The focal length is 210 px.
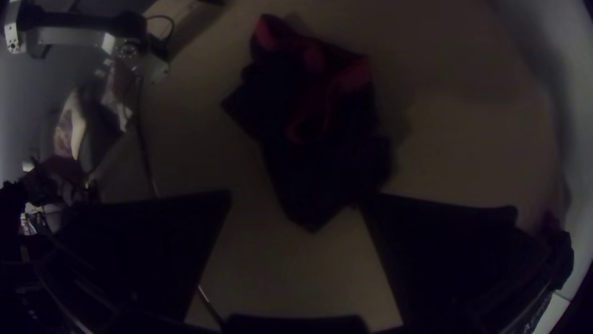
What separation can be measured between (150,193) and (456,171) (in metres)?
0.51

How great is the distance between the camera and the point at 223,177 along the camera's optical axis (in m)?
0.29

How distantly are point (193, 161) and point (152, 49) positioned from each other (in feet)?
0.77

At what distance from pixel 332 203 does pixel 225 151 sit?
0.545ft

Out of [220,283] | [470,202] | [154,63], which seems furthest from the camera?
[154,63]

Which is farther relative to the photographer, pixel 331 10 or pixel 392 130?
pixel 331 10

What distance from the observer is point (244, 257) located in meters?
0.27

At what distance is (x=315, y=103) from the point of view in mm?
233

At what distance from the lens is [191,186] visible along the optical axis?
0.30 meters

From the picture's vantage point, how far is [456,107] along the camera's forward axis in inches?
9.41

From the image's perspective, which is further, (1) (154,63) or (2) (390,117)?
(1) (154,63)

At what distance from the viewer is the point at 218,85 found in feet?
1.04

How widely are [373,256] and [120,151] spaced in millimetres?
534

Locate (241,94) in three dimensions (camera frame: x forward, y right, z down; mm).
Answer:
(298, -81, -69)

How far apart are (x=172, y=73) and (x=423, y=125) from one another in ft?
1.43

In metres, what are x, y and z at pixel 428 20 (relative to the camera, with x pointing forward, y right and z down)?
(0.260, 0.220, -0.203)

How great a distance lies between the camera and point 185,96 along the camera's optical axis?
1.078ft

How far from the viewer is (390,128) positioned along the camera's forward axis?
0.844 ft

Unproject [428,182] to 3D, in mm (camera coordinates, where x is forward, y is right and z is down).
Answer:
(238, 174, 53)

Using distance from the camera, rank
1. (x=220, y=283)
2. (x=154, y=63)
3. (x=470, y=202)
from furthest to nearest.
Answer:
(x=154, y=63) → (x=220, y=283) → (x=470, y=202)

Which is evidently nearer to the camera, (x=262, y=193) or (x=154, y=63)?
(x=262, y=193)

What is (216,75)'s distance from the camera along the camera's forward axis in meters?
0.32

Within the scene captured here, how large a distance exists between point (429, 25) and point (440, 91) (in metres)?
0.12
